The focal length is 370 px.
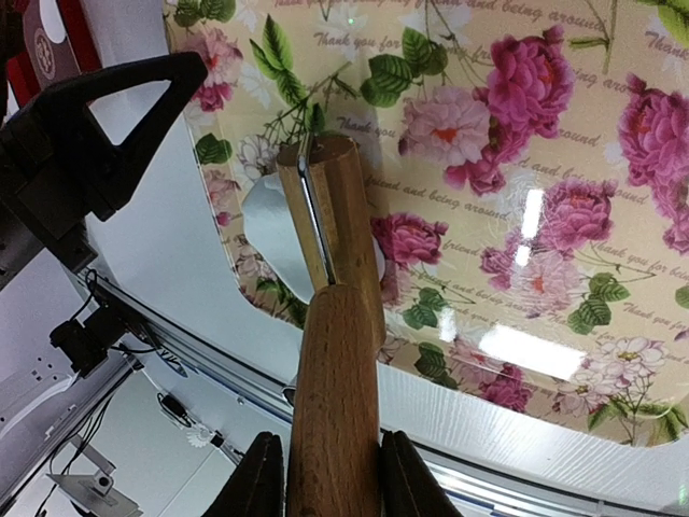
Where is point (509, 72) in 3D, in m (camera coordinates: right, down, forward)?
(0.057, -0.062, 0.103)

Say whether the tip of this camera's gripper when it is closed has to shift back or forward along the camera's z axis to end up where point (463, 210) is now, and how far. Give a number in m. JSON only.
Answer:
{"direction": "forward", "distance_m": 0.051}

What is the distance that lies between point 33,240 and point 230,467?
1.83m

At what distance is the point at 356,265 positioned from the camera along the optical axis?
0.14 m

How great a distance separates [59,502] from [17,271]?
1.36 meters

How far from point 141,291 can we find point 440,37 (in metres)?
0.48

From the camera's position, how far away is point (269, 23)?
0.13 metres

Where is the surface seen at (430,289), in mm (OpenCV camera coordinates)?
(47, 15, 182)

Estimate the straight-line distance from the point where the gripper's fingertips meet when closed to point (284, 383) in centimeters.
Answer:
29.6

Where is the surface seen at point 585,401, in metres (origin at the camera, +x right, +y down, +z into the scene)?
(0.142, 0.081, 0.169)

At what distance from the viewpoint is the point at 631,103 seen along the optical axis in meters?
0.09

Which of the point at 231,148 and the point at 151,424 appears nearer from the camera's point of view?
the point at 231,148

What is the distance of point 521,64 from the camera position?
9.9cm

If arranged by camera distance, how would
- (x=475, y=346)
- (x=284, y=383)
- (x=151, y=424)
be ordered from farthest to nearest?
1. (x=151, y=424)
2. (x=284, y=383)
3. (x=475, y=346)

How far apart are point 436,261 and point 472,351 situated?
0.06 meters

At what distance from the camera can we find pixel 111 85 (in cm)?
12.6

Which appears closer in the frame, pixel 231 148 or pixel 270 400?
pixel 231 148

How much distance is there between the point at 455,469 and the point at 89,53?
44.9cm

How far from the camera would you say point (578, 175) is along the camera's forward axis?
4.33 inches

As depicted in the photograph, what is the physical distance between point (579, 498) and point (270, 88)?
382 millimetres

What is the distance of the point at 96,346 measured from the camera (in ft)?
1.58

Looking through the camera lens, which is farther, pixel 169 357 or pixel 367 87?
pixel 169 357

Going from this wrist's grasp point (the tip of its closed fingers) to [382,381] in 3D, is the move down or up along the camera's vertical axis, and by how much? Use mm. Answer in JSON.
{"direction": "down", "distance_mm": 40}

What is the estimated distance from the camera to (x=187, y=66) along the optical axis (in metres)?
0.15

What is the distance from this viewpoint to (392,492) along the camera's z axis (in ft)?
0.22

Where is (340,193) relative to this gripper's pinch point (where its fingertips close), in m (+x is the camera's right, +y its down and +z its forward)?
(-0.001, -0.074, 0.032)

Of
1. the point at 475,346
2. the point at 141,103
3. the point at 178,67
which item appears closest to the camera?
the point at 178,67
